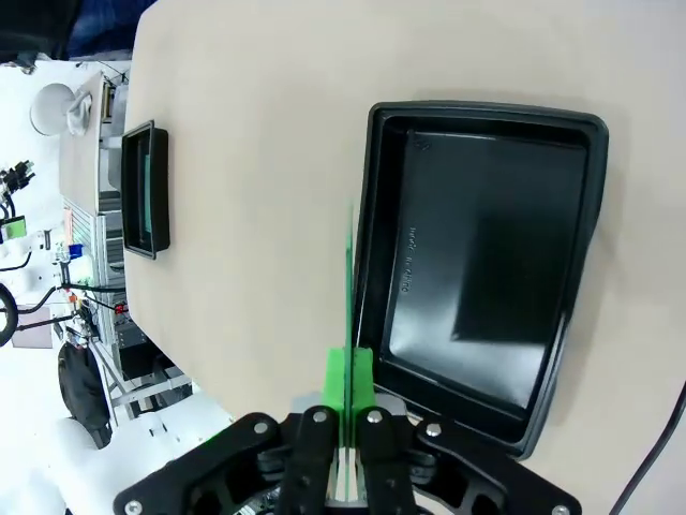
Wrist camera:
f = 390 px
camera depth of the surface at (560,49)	16.6 cm
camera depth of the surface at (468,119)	18.7 cm
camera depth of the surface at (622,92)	14.9 cm
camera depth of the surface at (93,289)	138.4 cm
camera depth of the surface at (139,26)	53.1 cm
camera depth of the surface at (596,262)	17.6 cm
